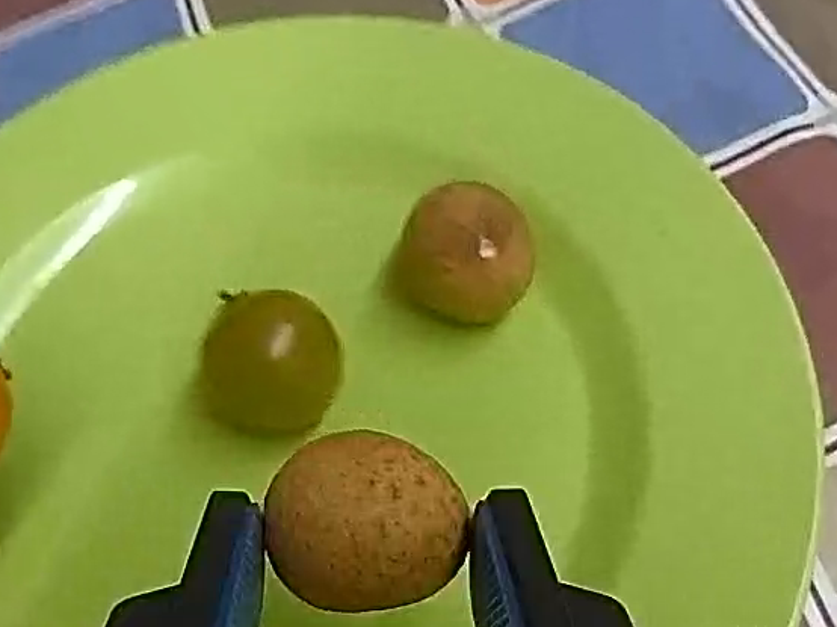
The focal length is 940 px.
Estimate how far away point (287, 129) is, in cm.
23.0
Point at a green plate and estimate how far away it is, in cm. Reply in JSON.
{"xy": [82, 194], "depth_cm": 22.7}
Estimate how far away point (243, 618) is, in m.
0.104
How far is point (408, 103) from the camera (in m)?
0.226
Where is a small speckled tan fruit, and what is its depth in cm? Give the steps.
Position in the image: (369, 518)
Edges: (367, 429), (367, 612)
Apparent span = 612 - 429 = 183 px
Physical span ≈ 2.5 cm
Depth = focal length · physical span / apparent span = 940 · 2.5 / 183 = 12.8 cm
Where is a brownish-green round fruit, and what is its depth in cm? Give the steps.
Position in the image: (467, 254)
Edges: (441, 322), (493, 188)
Apparent span = √((493 - 441)² + (322 - 188)²) = 144 px
Physical span ≈ 2.9 cm
Depth = focal length · physical span / apparent span = 940 · 2.9 / 144 = 18.9 cm
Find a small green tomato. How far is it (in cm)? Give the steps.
Position in the image: (271, 360)
Edges: (263, 437), (279, 289)
Apparent span = √((279 - 263)² + (437 - 289)²) = 149 px
Physical span ≈ 2.9 cm
Depth = focal length · physical span / apparent span = 940 · 2.9 / 149 = 18.3 cm
